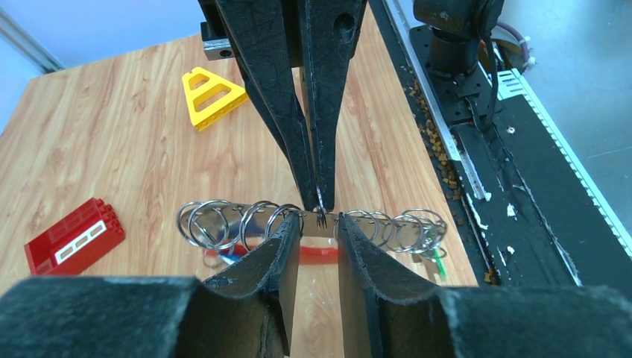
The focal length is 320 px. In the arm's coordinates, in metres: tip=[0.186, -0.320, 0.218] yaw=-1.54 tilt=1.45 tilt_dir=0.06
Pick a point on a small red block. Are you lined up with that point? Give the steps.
Small red block: pixel (86, 234)
Spot straight below the gripper: (318, 219)
Gap right in the picture ~ -0.367 m
Gap up in the picture ~ 0.100 m, ignoring height (the point only appears below the landing spot because of the viewpoint)
Picture right, in the arm's axes = (cos(yaw), sin(yaw)) = (cos(-1.54), sin(-1.54)) = (0.031, -1.000)
Picture up, in the arm's axes = (-sin(yaw), cos(yaw)) = (1.000, 0.031)
Move = gap right * picture right + gap up * picture up = -0.367 * (0.031, -1.000) + 0.100 * (1.000, 0.031) = (0.089, 0.370) m
Goal = tip + move = (0.186, -0.320) + (0.089, 0.370) = (0.275, 0.050) m
Distance to move = sqrt(0.089**2 + 0.370**2) = 0.381 m
Lined up (within 0.02 m)? 0.381 >= 0.02, so no
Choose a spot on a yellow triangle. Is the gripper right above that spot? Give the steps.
Yellow triangle: pixel (205, 112)
Spot straight below the gripper: (318, 219)
Gap right in the picture ~ -0.223 m
Gap up in the picture ~ 0.283 m
Picture right, in the arm's axes = (cos(yaw), sin(yaw)) = (cos(-1.54), sin(-1.54)) = (0.031, -1.000)
Picture up, in the arm's axes = (-sin(yaw), cos(yaw)) = (1.000, 0.031)
Move = gap right * picture right + gap up * picture up = -0.223 * (0.031, -1.000) + 0.283 * (1.000, 0.031) = (0.276, 0.232) m
Goal = tip + move = (0.186, -0.320) + (0.276, 0.232) = (0.462, -0.088) m
Distance to move = sqrt(0.276**2 + 0.232**2) = 0.361 m
Lined up (within 0.02 m)? 0.361 >= 0.02, so no
